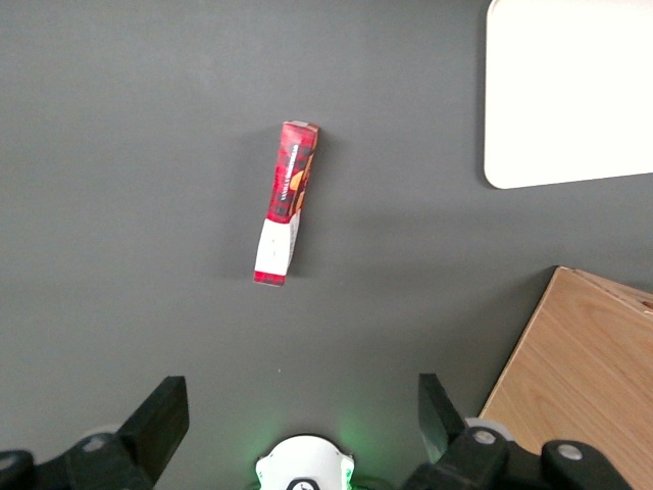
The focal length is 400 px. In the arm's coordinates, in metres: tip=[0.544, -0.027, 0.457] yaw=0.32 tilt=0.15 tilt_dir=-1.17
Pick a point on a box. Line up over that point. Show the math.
Box: pixel (288, 200)
Spot straight below the gripper: (315, 191)
Error right in the picture ~ -0.033 m
Error up in the picture ~ 0.005 m (measured in the arm's xy plane; from this camera angle, the point appears below the landing spot)
Picture right, in the arm's axes = (cos(yaw), sin(yaw)) = (cos(0.32), sin(0.32)) = (0.949, 0.315)
Picture up, in the arm's axes = (-sin(yaw), cos(yaw)) = (-0.315, 0.949)
Move = error right * picture right + error up * picture up = -0.033 * (0.949, 0.315) + 0.005 * (-0.315, 0.949) = (-0.033, -0.006) m
New position = tip + move = (0.544, -0.027) + (-0.033, -0.006) = (0.511, -0.033) m
Length of the move = sqrt((-0.033)**2 + (-0.006)**2) = 0.034 m
Lined up to begin with (within 0.02 m)? 0.034 >= 0.02, so no
